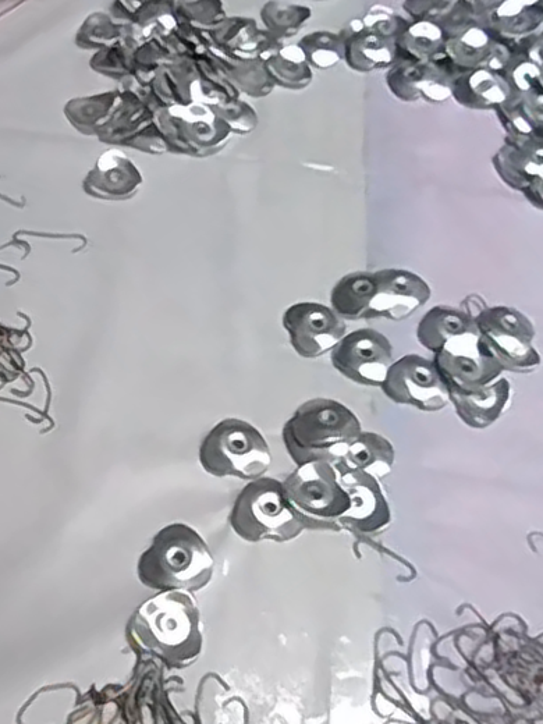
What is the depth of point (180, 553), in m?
0.477
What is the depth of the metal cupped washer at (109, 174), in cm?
62.0
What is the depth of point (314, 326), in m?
0.561
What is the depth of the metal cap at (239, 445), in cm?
51.9
